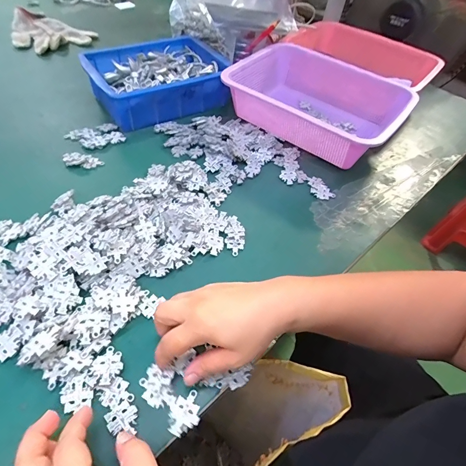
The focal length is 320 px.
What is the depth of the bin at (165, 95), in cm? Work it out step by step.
Edge pixels: (90, 85), (229, 63)
True size: about 26.7 cm
Size in pixels = sqrt((229 - 90)^2 + (85 - 63)^2) = 141 px
Depth = focal length * true size / size in pixels = 320 * 26.7 / 141 = 60.6 cm
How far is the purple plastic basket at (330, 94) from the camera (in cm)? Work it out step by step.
Edge pixels: (233, 64), (388, 138)
True size: about 32.2 cm
Size in pixels = sqrt((388 - 233)^2 + (138 - 64)^2) = 172 px
Depth = focal length * true size / size in pixels = 320 * 32.2 / 172 = 59.9 cm
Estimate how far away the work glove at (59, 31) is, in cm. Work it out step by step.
Edge pixels: (14, 9), (97, 38)
True size: about 20.9 cm
Size in pixels = sqrt((97 - 14)^2 + (38 - 9)^2) = 88 px
Depth = focal length * true size / size in pixels = 320 * 20.9 / 88 = 76.0 cm
